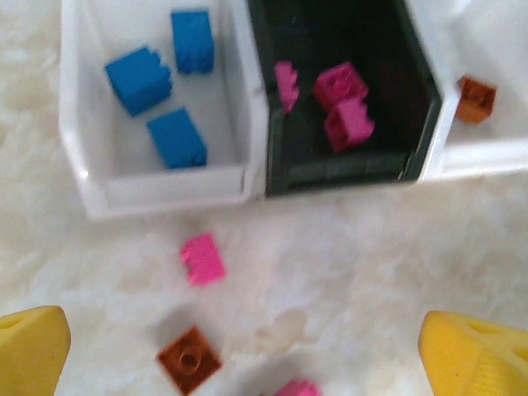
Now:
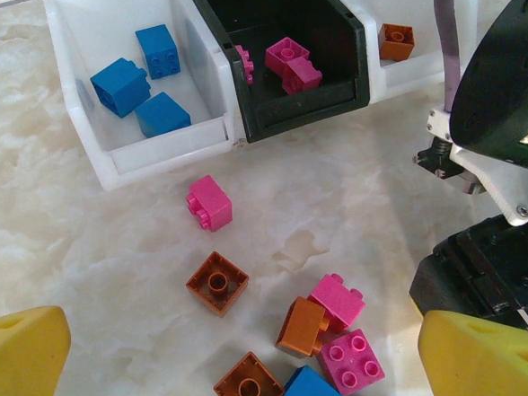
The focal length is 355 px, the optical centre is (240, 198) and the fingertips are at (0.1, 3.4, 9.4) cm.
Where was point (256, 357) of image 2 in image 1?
out of view
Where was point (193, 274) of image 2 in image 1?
[166, 346]
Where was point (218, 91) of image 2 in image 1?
[247, 134]
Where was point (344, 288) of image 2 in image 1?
out of view
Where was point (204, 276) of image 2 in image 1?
[176, 351]
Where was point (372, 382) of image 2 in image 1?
out of view
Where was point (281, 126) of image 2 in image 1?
[308, 190]
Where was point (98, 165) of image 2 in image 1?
[87, 195]
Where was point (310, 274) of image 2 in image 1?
[290, 362]
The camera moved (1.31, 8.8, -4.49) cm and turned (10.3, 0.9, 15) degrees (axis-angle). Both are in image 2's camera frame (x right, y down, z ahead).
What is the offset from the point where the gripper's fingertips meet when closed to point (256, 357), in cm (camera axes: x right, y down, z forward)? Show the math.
Match in image 1: out of view, so can't triangulate
Estimated depth ≈ 21.7 cm
Right of the camera = (x - centre x) * depth / focal length = (256 - 240) * 21.7 / 355 = 1.0 cm
Down from the camera = (y - centre y) * depth / focal length = (357 - 198) * 21.7 / 355 = 9.7 cm
Offset = (right, down, depth) - fingertips = (1.0, 9.7, 21.7) - (0.1, 3.4, 9.4) = (0.9, 6.3, 12.3) cm
Is that point where the fingertips would close? no
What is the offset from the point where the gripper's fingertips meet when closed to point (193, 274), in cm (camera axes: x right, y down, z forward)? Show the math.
Match in image 1: (166, 346)
Lens distortion: small
With the camera's turn undone = (166, 346) rotated by (-10.3, -0.9, -15) degrees = (206, 445)
Shift in y = 445 - 274 = 171 px
Pixels from centre = 445 - 198 = 247 px
Depth = (focal length * move down - pixels from centre * move ahead) / shift = (355 * 8.8 - 247 * (-4.49)) / 171 = (3124 - (-1109.03)) / 171 = 4233.03 / 171 = 24.8 cm
Right of the camera = (x - centre x) * depth / focal length = (193 - 240) * 24.8 / 355 = -3.3 cm
Down from the camera = (y - centre y) * depth / focal length = (274 - 198) * 24.8 / 355 = 5.3 cm
Offset = (right, down, depth) - fingertips = (-3.3, 5.3, 24.8) - (0.1, 3.4, 9.4) = (-3.4, 1.9, 15.4) cm
Is that point where the fingertips would close? no
